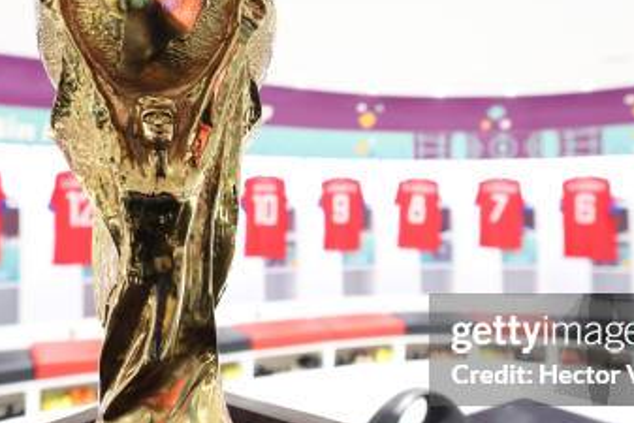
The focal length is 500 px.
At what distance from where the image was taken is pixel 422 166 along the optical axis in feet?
18.0

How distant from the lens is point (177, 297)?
1.61 ft

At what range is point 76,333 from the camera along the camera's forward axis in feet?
13.7

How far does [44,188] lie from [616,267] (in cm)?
575

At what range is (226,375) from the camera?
14.2 ft

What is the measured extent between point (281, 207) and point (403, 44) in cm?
182

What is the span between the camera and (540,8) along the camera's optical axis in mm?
3126

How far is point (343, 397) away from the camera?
3768mm

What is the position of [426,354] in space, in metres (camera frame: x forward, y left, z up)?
(5.20, -1.15, -1.50)

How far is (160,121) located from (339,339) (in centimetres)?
427

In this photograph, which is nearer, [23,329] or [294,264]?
[23,329]

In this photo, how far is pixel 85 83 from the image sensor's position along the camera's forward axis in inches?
17.9

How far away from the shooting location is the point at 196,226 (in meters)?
0.50

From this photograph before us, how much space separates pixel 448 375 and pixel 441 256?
147 inches

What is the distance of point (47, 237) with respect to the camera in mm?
4211

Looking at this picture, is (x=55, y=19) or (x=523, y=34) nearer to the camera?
(x=55, y=19)

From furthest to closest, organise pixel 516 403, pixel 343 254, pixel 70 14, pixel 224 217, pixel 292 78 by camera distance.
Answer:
1. pixel 343 254
2. pixel 292 78
3. pixel 516 403
4. pixel 224 217
5. pixel 70 14

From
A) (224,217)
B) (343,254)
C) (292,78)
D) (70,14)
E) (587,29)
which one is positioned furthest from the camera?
(343,254)

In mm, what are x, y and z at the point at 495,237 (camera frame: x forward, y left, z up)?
(5311, -1911, -287)

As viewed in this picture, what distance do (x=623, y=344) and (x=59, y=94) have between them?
3358 millimetres

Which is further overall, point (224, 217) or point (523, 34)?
point (523, 34)

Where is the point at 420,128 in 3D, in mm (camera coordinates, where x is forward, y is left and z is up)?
(5490, -1136, 902)

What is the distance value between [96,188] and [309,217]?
15.6 ft
